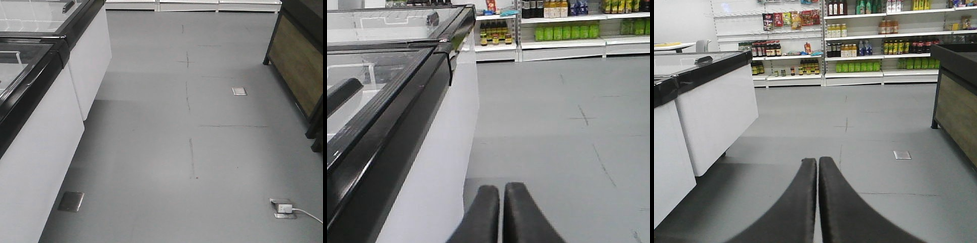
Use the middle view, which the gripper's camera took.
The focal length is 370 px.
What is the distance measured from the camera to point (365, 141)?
44.2cm

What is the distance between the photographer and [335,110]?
1.816 ft

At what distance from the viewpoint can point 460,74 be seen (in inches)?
47.45

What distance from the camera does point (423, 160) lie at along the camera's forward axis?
24.40 inches

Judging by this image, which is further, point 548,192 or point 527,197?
point 548,192

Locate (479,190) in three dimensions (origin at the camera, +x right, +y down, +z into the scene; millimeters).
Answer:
(-3, 22, 120)

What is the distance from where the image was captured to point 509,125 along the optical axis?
2.452 meters

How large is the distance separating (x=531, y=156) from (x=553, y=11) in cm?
222.2

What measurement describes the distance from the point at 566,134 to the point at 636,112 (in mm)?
632

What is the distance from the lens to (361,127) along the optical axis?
0.483 m

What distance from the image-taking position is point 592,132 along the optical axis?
2287mm

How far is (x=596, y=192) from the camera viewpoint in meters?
1.722

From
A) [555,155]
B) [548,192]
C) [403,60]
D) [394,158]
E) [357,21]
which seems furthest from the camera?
[555,155]

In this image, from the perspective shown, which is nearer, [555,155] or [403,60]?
[403,60]

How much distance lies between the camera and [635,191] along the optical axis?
5.605ft

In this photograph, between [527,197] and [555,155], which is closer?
[527,197]

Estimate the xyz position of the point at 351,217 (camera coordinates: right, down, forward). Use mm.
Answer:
(-122, 86, 337)

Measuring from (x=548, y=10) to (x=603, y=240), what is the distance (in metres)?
2.859

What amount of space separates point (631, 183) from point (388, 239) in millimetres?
1543

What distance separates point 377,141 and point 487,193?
0.359m

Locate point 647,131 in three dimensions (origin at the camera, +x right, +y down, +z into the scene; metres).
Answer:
(0.990, 0.062, 2.254)

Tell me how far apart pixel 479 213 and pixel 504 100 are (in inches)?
109.41

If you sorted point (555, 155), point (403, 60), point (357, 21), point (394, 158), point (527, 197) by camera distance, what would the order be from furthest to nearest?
point (555, 155)
point (357, 21)
point (403, 60)
point (394, 158)
point (527, 197)
